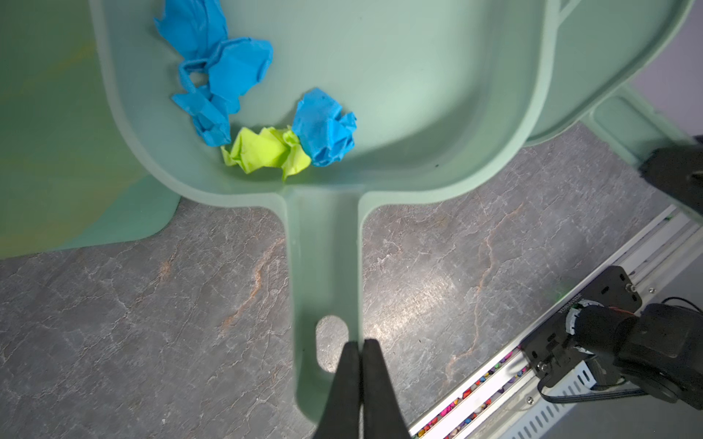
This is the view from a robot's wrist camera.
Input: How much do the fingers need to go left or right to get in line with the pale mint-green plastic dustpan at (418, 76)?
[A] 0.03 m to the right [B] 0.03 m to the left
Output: A
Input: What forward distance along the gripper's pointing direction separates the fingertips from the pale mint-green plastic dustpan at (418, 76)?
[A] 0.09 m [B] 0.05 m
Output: B
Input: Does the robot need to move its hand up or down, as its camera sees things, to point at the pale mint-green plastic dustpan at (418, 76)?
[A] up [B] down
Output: A
